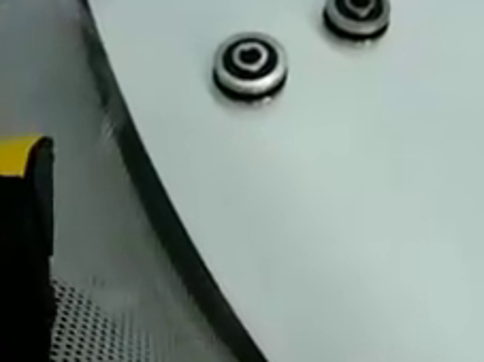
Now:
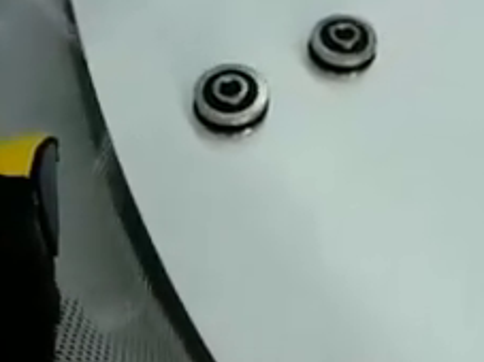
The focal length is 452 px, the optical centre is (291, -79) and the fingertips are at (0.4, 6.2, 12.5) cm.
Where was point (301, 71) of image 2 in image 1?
[317, 39]
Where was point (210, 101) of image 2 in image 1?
[229, 68]
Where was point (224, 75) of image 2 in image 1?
[244, 43]
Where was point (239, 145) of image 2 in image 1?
[259, 114]
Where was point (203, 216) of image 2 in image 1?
[225, 184]
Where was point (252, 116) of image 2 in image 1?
[271, 84]
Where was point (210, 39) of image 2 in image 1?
[221, 11]
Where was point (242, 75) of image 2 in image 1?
[260, 43]
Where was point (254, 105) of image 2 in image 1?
[274, 73]
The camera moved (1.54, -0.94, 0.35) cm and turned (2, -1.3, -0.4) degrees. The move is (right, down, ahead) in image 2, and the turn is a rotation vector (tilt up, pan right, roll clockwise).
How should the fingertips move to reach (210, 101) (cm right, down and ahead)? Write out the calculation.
In image 1: (229, 68)
Lens distortion: too large to triangulate
Depth by eye ≈ 23.3 cm
Right of the camera ≈ -4.5 cm
Down from the camera ≈ 9.9 cm
From the fingertips = (right, down, depth) − fingertips = (-4.5, 9.9, 23.3) − (0.4, 6.2, 12.5) = (-4.9, 3.7, 10.8) cm
Between the fingers? no
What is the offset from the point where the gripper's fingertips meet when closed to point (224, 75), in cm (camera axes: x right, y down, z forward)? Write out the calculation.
In image 1: (244, 43)
Lens distortion: small
With the camera's turn undone = (244, 43) rotated by (-2, 1.3, 0.4) degrees = (253, 60)
Disparity in x = 253 − 224 = 29 px
Pixels from centre = 253 − 291 = -38 px
Depth = (focal length × move right − pixels from centre × move ahead) ÷ disparity = (452 × 1.54 − (-38) × 0.35) ÷ 29 = (696.08 − (-13.3)) ÷ 29 = 709.38 ÷ 29 = 24.5 cm
Right of the camera ≈ -3.8 cm
Down from the camera ≈ 8.7 cm
From the fingertips = (right, down, depth) − fingertips = (-3.8, 8.7, 24.5) − (0.4, 6.2, 12.5) = (-4.2, 2.5, 12.0) cm
Between the fingers? no
